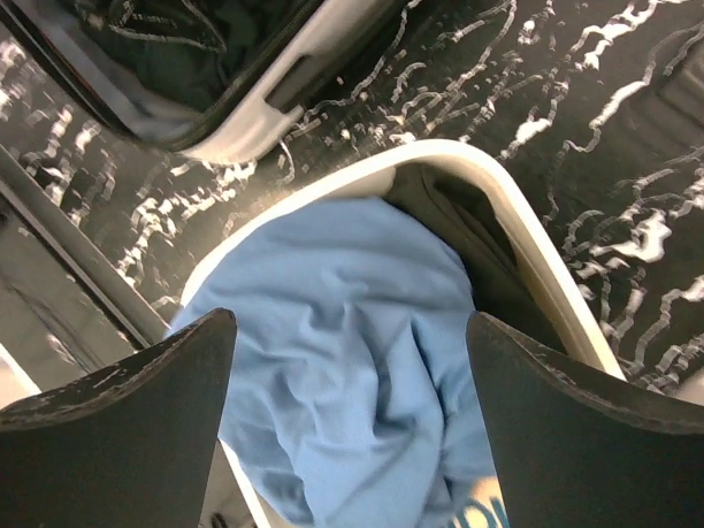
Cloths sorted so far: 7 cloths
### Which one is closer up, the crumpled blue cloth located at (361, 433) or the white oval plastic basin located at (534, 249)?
the crumpled blue cloth

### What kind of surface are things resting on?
They are on a dark surface with white, marble-like veins.

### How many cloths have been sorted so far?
7 cloths

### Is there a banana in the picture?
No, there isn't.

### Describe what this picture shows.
A gripper's two dark fingers reach over a white container holding crumpled blue cloth and some dark fabric, with another pale container of dark fabric nearby.

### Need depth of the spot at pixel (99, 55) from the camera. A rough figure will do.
~368 mm

